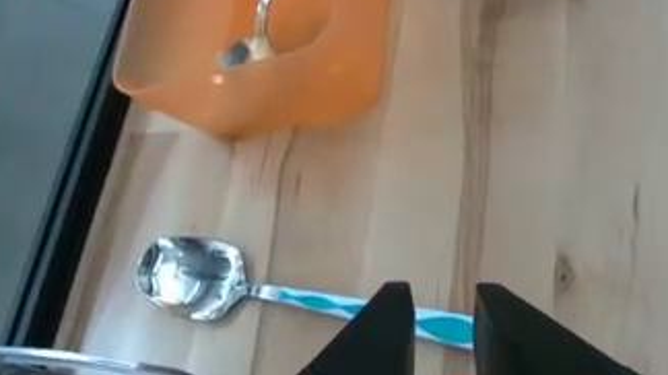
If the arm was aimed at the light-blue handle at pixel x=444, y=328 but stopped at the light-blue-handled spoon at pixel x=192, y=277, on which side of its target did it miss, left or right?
left
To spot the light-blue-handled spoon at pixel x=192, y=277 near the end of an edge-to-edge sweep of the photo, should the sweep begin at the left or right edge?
right
